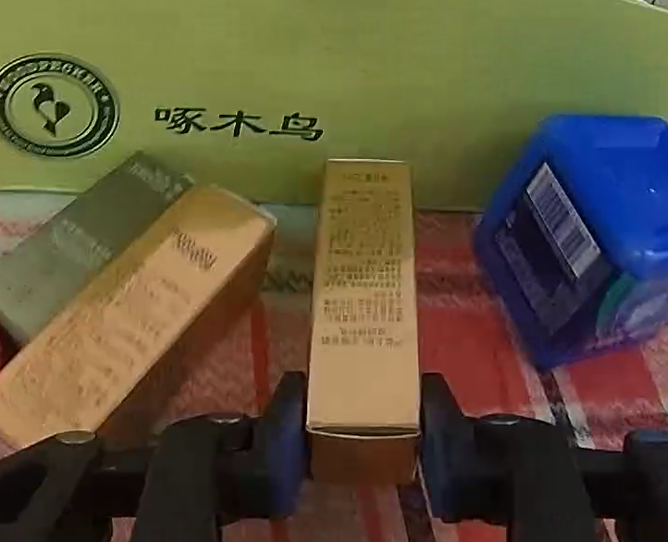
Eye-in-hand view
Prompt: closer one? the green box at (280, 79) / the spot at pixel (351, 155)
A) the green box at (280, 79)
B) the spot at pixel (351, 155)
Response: A

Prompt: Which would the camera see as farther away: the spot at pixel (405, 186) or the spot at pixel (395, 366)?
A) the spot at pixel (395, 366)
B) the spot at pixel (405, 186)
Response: B

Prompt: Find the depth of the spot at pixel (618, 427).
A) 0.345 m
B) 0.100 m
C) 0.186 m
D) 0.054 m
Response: C

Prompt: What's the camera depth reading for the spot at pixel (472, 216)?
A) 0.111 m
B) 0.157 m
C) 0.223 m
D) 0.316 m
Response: C

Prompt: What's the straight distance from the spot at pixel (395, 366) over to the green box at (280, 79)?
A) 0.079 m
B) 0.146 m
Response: A

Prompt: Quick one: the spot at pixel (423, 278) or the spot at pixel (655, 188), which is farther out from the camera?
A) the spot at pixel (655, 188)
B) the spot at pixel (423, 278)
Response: B

